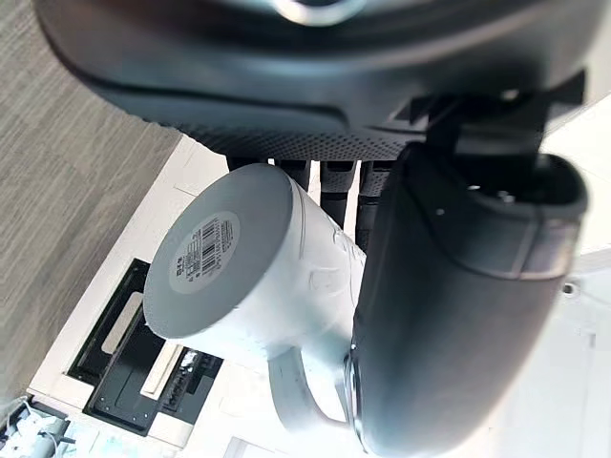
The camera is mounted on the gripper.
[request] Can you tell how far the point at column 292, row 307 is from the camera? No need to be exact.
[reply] About 3 inches from the camera.
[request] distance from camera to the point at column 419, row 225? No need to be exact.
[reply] Approximately 2 inches.
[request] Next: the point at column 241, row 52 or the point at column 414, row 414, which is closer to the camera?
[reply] Looks like the point at column 241, row 52.
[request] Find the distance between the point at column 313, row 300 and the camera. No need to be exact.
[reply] Looks like 3 inches.
